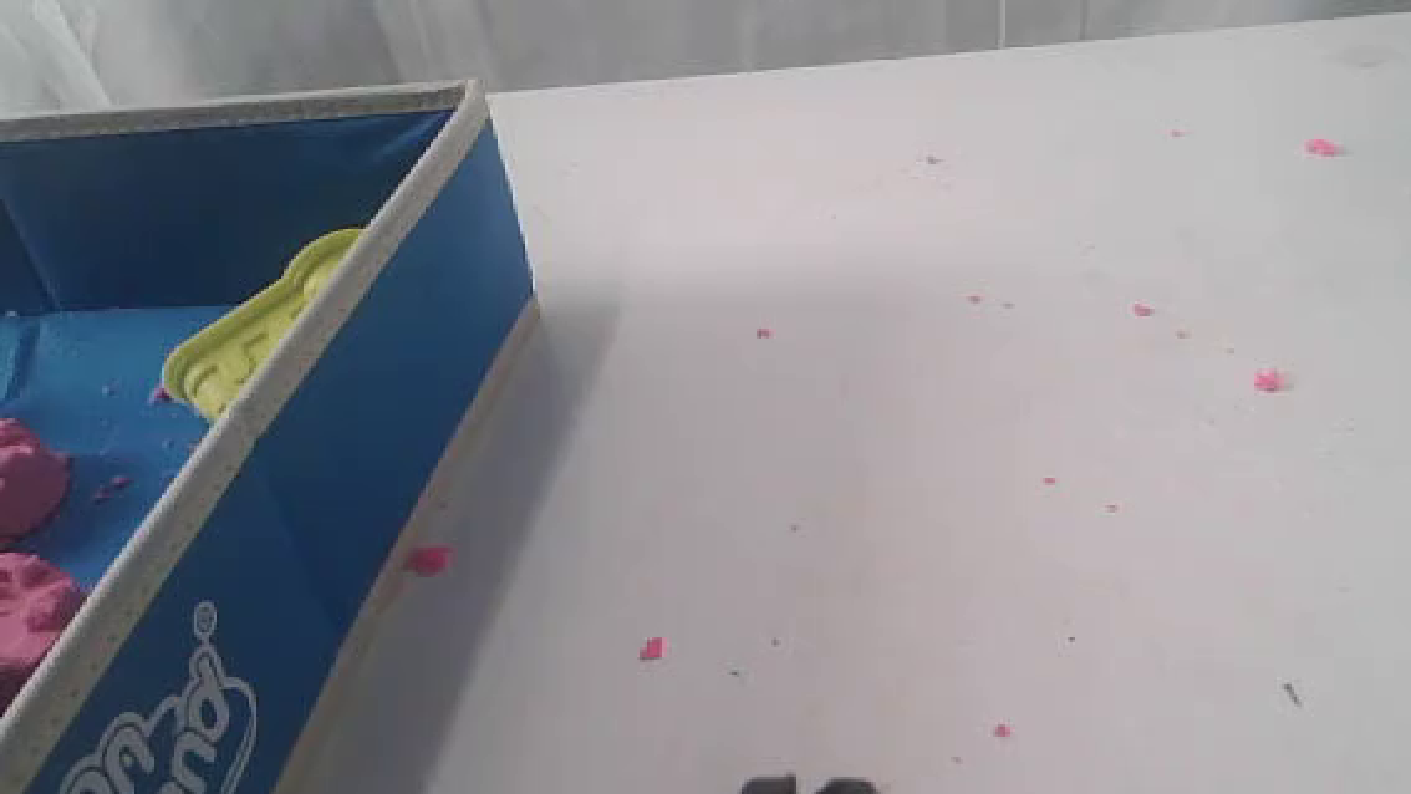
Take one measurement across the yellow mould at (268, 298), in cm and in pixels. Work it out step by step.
True size: about 7.1 cm
Endpoints: (180, 403), (324, 234)
Apparent size = sqrt((324 - 180)^2 + (403 - 234)^2) = 222 px
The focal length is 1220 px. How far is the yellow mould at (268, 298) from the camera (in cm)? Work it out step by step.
Depth = focal length * true size / apparent size = 1220 * 7.1 / 222 = 39.0 cm
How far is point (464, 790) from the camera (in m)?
0.276
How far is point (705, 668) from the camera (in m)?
0.299
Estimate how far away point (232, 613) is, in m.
0.250
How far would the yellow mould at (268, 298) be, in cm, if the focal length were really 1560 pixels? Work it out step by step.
Depth = focal length * true size / apparent size = 1560 * 7.1 / 222 = 49.9 cm
